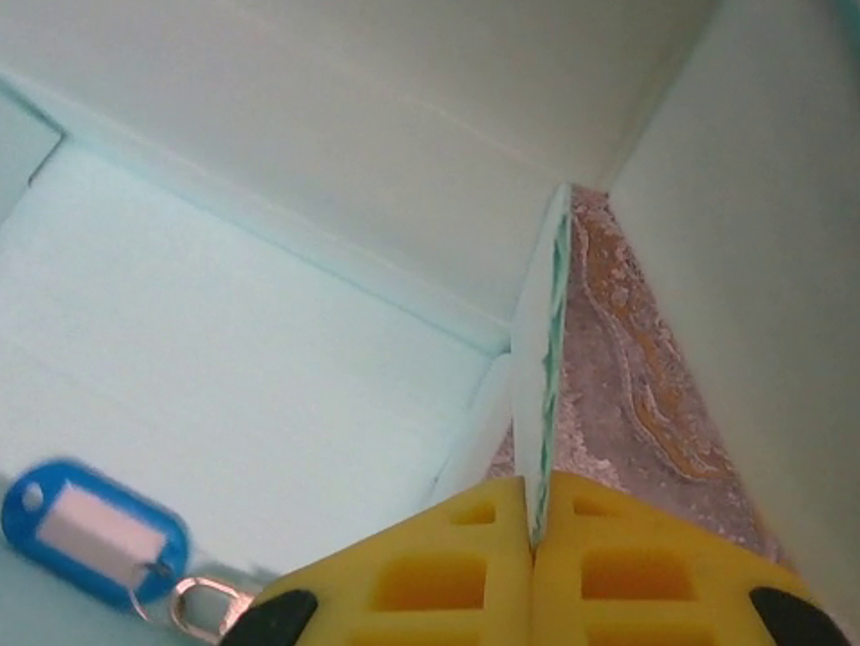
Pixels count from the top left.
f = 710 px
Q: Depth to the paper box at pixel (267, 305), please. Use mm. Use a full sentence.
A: In this image, the depth of the paper box at pixel (267, 305) is roughly 199 millimeters.
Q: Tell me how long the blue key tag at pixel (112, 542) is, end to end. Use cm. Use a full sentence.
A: End to end, the blue key tag at pixel (112, 542) spans about 4.9 centimeters.
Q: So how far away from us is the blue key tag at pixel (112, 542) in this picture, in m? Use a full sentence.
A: The blue key tag at pixel (112, 542) is at a depth of 0.178 meters.
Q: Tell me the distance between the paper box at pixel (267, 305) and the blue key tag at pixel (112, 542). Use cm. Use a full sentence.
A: The estimated distance from the blue key tag at pixel (112, 542) to the paper box at pixel (267, 305) is 7.1 centimeters.
